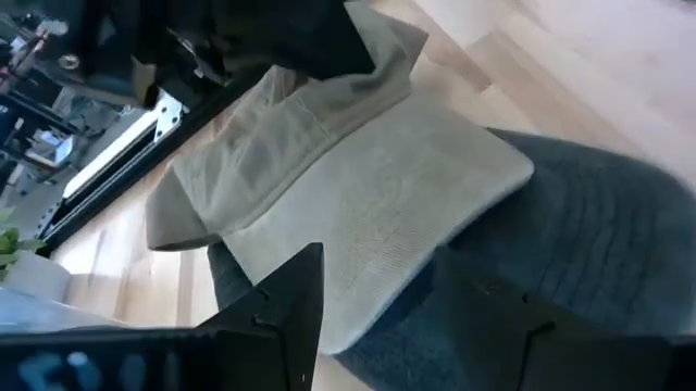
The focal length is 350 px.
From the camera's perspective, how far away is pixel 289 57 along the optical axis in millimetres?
180

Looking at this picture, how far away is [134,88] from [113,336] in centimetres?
16.4

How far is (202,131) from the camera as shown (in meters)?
0.46

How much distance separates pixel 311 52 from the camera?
17.8cm

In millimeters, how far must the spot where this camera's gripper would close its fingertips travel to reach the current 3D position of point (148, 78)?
143

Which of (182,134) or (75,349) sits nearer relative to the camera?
(75,349)

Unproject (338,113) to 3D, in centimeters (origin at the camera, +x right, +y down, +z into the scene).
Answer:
(-0.8, -5.3, 21.8)

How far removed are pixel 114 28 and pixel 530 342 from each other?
7.60 inches

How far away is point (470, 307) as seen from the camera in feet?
0.27

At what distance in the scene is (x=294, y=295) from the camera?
71 mm

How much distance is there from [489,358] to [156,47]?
18.5 centimetres

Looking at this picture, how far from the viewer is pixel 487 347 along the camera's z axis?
0.243ft

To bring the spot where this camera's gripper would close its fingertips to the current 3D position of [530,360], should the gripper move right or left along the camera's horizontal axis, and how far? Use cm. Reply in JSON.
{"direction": "right", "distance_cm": 2.1}

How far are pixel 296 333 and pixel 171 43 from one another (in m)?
0.16

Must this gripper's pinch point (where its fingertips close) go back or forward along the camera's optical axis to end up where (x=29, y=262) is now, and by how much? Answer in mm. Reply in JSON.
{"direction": "forward", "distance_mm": 334}

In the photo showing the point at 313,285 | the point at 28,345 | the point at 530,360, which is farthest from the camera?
the point at 313,285

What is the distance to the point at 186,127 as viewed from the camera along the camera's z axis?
0.46 meters

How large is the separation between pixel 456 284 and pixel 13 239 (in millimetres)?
583

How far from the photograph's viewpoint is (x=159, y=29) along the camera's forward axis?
16.3 centimetres

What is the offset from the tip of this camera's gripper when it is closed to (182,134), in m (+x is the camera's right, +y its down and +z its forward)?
(-0.236, -0.106, 0.359)

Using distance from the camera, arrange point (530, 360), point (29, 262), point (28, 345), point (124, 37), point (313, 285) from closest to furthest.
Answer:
point (28, 345), point (530, 360), point (313, 285), point (124, 37), point (29, 262)

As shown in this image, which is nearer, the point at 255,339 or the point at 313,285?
the point at 255,339

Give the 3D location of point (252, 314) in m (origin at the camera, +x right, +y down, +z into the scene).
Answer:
(-0.018, 0.021, 0.063)

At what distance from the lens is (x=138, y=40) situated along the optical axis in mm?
157

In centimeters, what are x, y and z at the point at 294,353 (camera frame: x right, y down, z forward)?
(-1.1, 3.0, 6.7)

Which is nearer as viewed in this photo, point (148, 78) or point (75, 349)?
point (75, 349)
